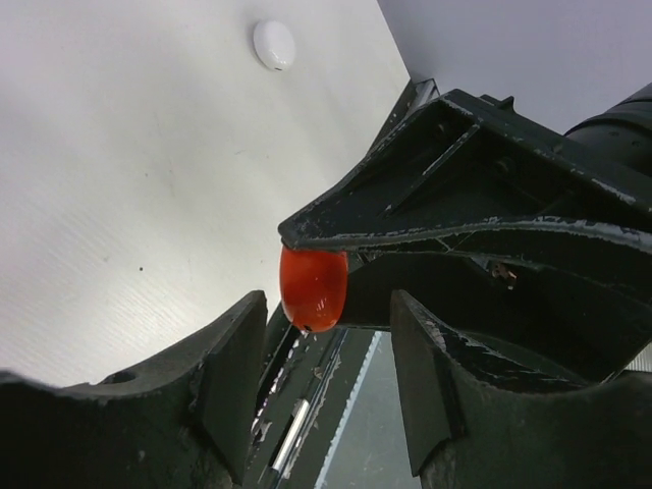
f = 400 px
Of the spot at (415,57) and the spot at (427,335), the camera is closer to the spot at (427,335).
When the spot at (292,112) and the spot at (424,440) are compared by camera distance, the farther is the spot at (292,112).
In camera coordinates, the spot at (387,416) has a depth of 52.7 cm.
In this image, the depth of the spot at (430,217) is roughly 13.0 cm.
